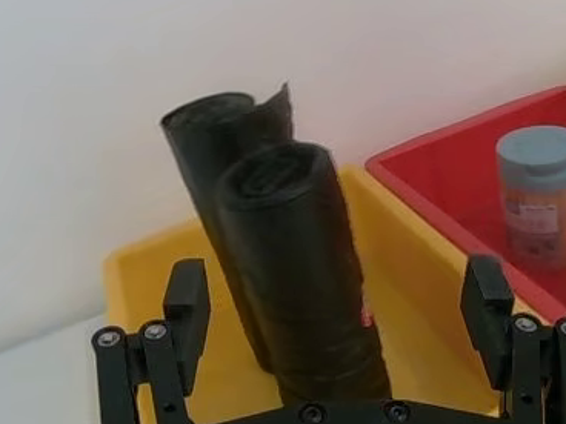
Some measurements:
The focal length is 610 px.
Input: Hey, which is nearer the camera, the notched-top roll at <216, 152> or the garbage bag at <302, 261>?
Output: The garbage bag is closer to the camera.
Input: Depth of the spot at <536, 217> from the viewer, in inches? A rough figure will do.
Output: I'd say 14 inches.
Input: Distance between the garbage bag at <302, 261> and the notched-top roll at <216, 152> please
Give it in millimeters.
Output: Around 95 millimeters.
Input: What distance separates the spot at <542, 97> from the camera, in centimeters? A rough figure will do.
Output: 46 centimeters, roughly.
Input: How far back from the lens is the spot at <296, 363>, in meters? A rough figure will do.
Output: 0.25 meters or so.
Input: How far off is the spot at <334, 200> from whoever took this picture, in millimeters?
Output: The depth is 225 millimeters.
